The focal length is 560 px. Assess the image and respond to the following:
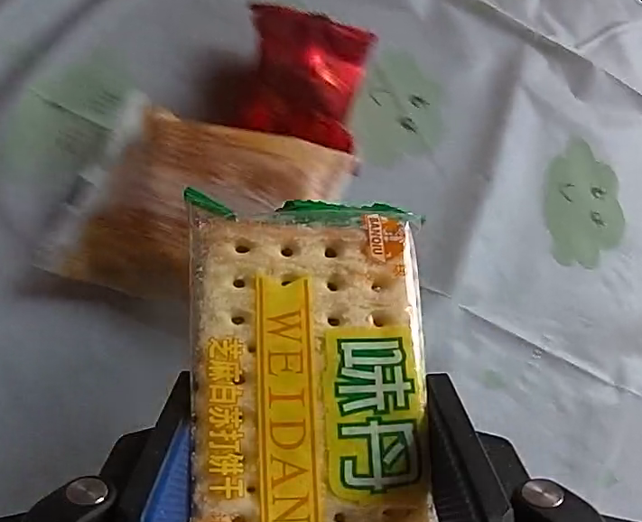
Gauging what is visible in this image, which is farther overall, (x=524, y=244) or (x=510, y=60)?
(x=510, y=60)

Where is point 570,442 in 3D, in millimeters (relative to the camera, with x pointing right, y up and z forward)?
(89, -65, 177)

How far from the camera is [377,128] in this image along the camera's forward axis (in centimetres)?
22.1

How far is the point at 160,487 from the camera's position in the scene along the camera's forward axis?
0.266 feet

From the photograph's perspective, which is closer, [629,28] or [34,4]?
[34,4]

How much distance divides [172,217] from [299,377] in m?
0.080

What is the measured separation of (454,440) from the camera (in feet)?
0.307

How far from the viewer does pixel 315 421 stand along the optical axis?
0.339 feet

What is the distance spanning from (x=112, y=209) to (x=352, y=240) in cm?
8.9

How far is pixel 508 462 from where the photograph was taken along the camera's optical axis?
0.089 meters

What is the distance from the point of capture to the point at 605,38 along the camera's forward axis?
28.0cm

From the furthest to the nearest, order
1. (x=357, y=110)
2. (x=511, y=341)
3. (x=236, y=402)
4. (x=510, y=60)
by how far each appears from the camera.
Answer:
(x=510, y=60), (x=357, y=110), (x=511, y=341), (x=236, y=402)

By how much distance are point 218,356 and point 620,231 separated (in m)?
0.195

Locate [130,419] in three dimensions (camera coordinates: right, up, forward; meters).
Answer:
(-0.057, -0.048, 0.156)

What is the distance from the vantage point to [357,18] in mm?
246

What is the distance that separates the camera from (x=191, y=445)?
98 mm

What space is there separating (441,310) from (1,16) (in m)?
0.242

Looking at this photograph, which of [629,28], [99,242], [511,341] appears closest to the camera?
[99,242]

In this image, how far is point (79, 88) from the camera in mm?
204

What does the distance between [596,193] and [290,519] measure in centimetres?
20.1

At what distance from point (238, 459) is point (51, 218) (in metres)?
0.125

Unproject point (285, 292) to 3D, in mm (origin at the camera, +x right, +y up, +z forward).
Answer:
(-7, -6, 113)

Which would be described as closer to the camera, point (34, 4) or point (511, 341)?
point (511, 341)
